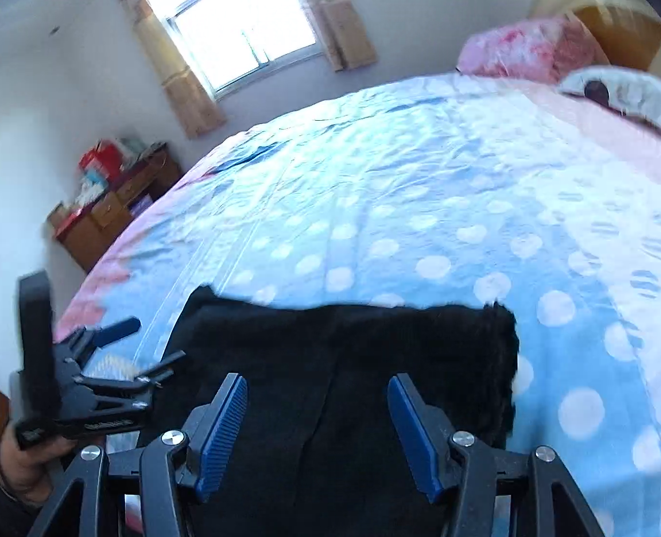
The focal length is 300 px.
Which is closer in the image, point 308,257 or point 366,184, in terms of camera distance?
point 308,257

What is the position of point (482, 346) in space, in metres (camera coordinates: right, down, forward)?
(0.078, 0.038, 0.133)

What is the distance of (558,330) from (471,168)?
278 millimetres

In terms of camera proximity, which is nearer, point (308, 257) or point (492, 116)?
point (308, 257)

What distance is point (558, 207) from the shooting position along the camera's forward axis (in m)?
0.235

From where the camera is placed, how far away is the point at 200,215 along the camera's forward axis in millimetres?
603

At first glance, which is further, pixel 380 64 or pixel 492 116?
pixel 380 64

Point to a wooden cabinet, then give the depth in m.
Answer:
(114, 205), 1.648 m

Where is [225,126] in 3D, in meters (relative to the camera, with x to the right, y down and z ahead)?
(-0.851, -1.214, 2.186)

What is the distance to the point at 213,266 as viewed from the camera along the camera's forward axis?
16.07 inches

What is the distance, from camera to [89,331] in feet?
0.729

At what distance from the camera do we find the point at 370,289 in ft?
0.849

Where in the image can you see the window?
(244, 26)

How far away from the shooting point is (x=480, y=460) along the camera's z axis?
5.7cm

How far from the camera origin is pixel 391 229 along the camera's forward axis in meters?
0.315

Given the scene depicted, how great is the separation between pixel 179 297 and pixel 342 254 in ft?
0.791

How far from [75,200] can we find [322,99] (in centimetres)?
198.9

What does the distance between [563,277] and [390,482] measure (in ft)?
0.605

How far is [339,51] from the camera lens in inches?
64.92
